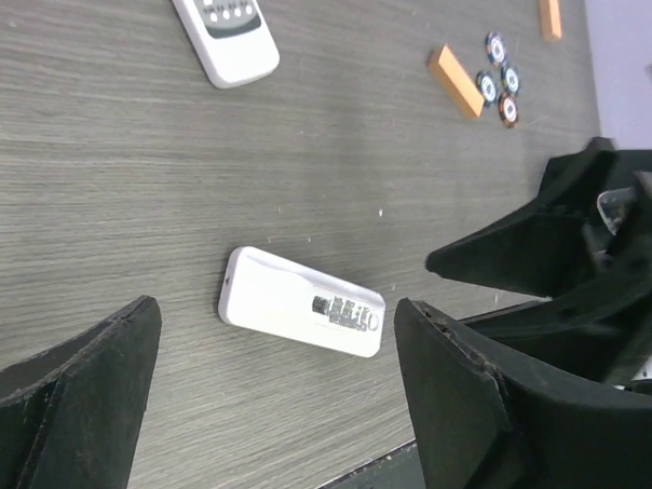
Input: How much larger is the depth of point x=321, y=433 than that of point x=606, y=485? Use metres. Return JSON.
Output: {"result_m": 0.263}
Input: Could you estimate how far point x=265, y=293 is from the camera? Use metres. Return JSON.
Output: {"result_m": 0.283}
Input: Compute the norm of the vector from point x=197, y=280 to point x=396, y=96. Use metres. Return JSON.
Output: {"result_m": 0.249}
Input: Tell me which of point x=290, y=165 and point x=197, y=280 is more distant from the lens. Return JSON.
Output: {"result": "point x=290, y=165"}
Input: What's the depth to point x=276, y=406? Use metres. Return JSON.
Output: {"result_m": 0.303}
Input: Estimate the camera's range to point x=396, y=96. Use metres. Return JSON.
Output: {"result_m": 0.416}
